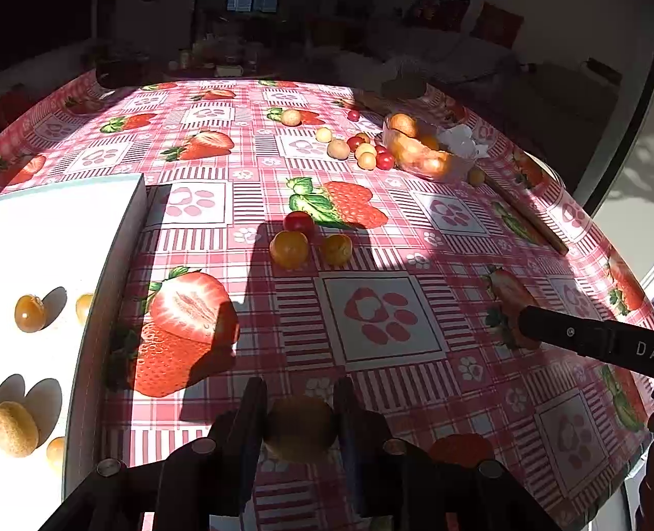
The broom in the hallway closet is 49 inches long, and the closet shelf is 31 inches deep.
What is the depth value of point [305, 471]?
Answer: 4.6 inches
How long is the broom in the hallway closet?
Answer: 49 inches
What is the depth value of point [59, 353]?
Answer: 4.7 inches
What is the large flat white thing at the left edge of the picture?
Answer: A white tray or shallow box
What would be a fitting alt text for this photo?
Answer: A black gripper holds a round brownish object above a table with a pink strawberry-patterned tablecloth and small round items on it.
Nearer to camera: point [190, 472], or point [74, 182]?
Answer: point [190, 472]
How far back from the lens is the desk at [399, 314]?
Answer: 7.7 inches
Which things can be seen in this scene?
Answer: A patterned tablecloth, a white tray or box, a clear bowl of orange items, small round fruit- or vegetable-like objects, and black gripper jaws.
